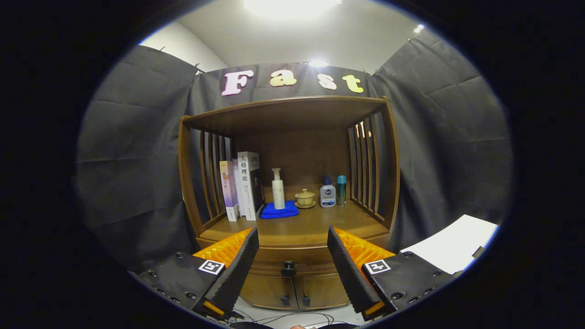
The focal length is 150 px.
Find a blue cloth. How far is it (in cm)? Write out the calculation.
Position in the image: (289, 211)
Opposite edges: (262, 212), (296, 207)
Apparent size = √((296 − 262)² + (212 − 207)²) = 34 px
Physical size ≈ 12.5 cm
Distance = focal length × physical size ÷ apparent size = 150 × 12.5 ÷ 34 = 55.1 cm
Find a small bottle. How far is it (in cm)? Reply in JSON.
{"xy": [342, 179], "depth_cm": 56.9}
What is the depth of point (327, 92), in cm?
127.1
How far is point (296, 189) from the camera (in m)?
0.672
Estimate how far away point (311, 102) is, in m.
0.322
